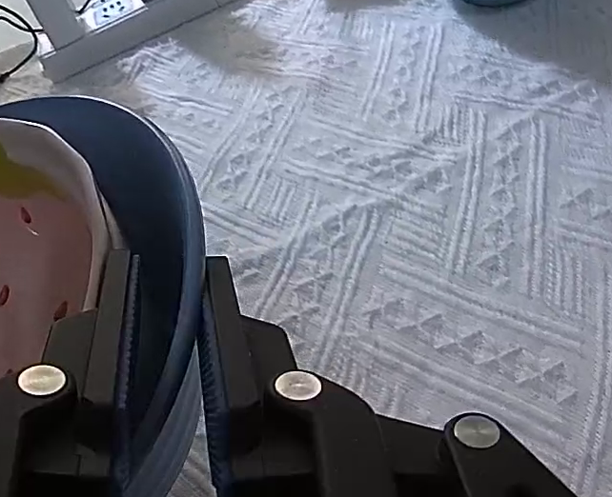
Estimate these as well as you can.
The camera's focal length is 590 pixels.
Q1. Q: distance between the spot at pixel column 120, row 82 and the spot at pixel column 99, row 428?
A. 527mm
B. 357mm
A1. B.

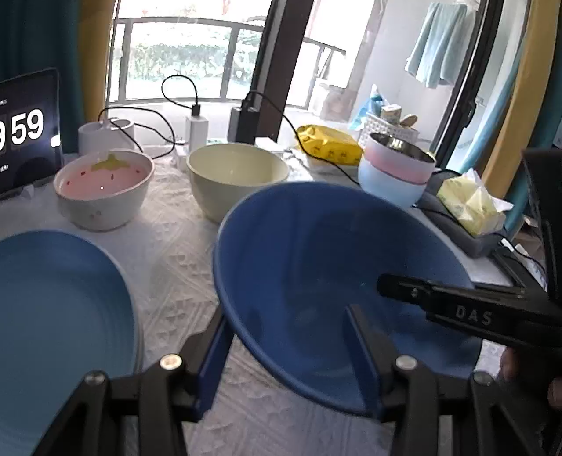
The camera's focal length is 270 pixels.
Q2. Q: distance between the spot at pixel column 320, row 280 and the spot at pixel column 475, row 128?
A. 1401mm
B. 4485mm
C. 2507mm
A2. A.

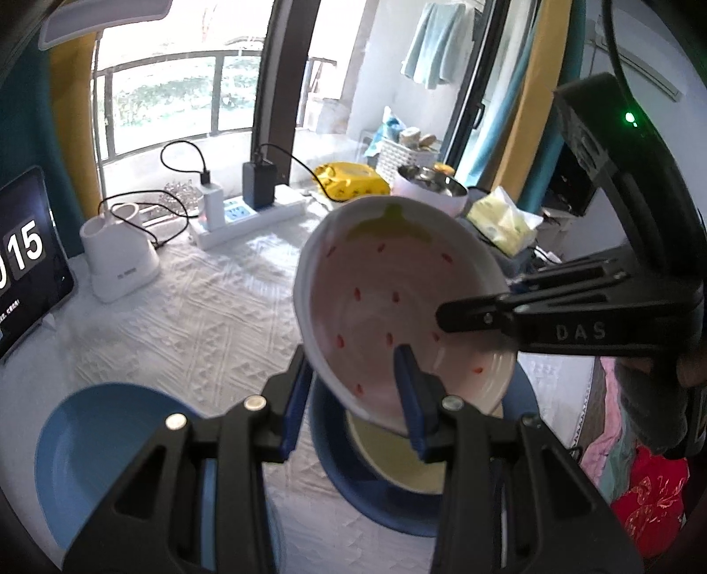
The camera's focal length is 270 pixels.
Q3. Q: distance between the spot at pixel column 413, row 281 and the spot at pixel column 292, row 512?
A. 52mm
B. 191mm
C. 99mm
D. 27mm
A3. B.

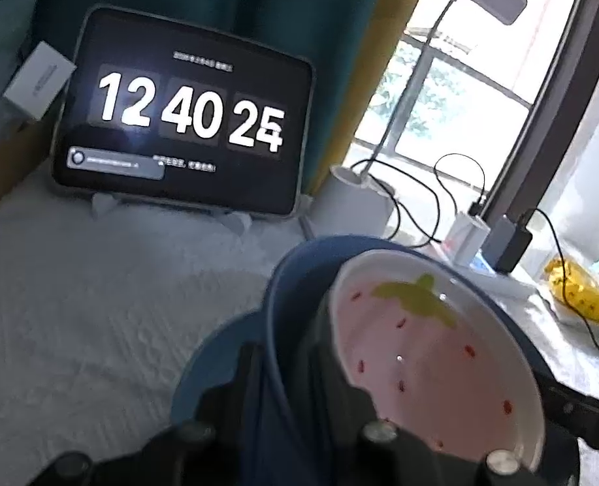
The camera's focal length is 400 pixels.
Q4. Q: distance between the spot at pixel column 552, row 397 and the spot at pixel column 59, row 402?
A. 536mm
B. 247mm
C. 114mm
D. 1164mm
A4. B.

